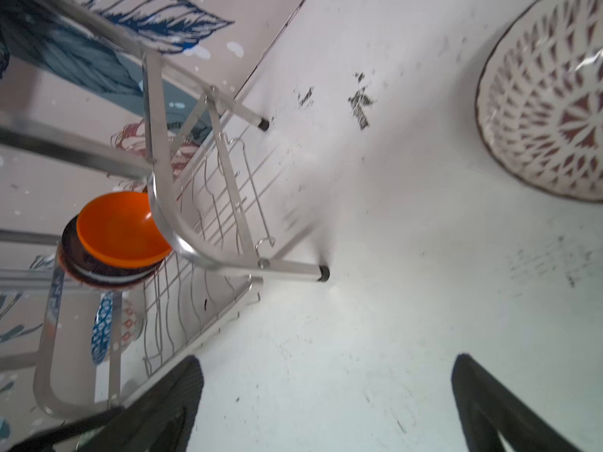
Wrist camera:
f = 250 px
Question: From fingertips to the red-and-white bowl at (593,113), what's the distance, in inches? Round it.
Answer: 8

Question: fingers to the orange bowl at (120,226) how far
Measure in inches. Round it.
Answer: 15

